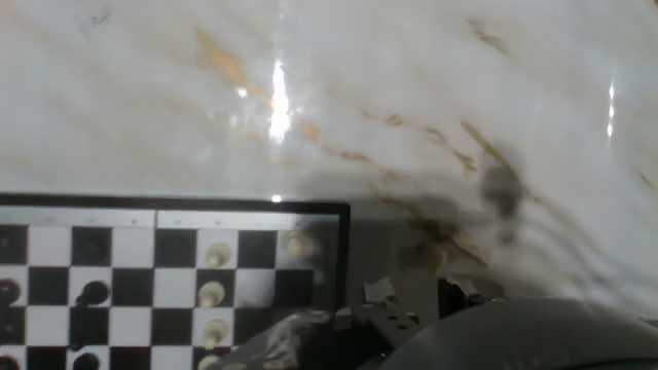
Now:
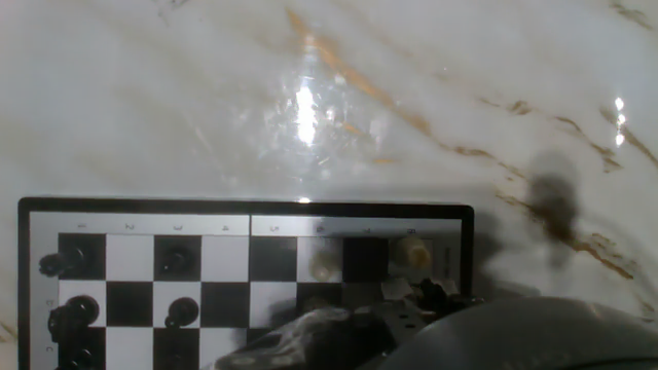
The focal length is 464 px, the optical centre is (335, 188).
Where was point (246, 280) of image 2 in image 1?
[151, 266]
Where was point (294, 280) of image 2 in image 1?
[194, 266]
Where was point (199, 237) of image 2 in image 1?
[111, 229]
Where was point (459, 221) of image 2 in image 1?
[337, 216]
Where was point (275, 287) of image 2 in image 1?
[177, 272]
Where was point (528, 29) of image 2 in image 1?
[403, 53]
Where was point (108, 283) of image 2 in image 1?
[30, 267]
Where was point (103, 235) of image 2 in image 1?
[26, 226]
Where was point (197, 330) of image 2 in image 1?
[108, 309]
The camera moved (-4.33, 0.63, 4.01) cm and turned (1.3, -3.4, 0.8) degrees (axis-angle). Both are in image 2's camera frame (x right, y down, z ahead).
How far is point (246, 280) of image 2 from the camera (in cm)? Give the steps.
Match in image 1: (151, 266)
Lens distortion: small
Without the rotation = (151, 266) rotated by (-1.3, 3.4, -0.8) degrees = (183, 277)
Shift in x = 183 - 246 = -63 px
Pixels from centre = 183 - 335 = -152 px
Depth = (focal length · move right - pixels from centre · move ahead) / shift = (464 · (-4.33) - (-152) · 4.01) / (-63) = (-2009.12 - (-609.52)) / (-63) = -1399.6 / (-63) = 22.2 cm
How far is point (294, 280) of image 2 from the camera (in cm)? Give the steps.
Match in image 1: (194, 266)
Lens distortion: small
Without the rotation = (194, 266) rotated by (-1.3, 3.4, -0.8) degrees = (224, 277)
Shift in x = 224 - 294 = -70 px
Pixels from centre = 224 - 335 = -111 px
Depth = (focal length · move right - pixels from centre · move ahead) / shift = (464 · (-4.33) - (-111) · 4.01) / (-70) = (-2009.12 - (-445.11)) / (-70) = -1564.01 / (-70) = 22.3 cm
